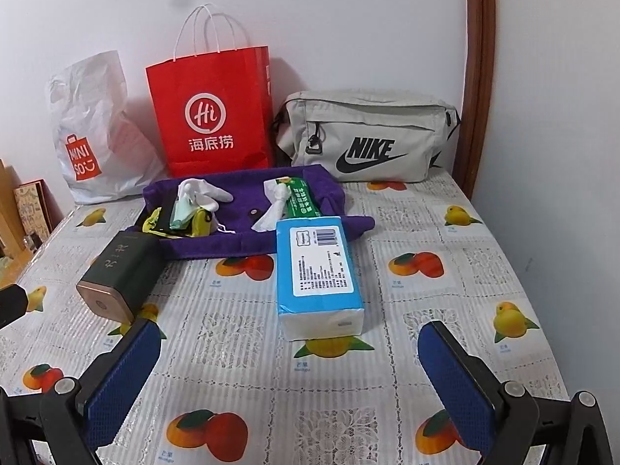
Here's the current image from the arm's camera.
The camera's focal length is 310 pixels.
Which would be less likely to stick out past the edges of a small coaster if placed on it, the grey nike bag at column 364, row 135 or the blue tissue pack?
Answer:
the blue tissue pack
For a close-range photo scan at the same distance, which of the blue tissue pack or the grey nike bag at column 364, row 135 would take fewer shots to cover completely?
Answer:
the blue tissue pack
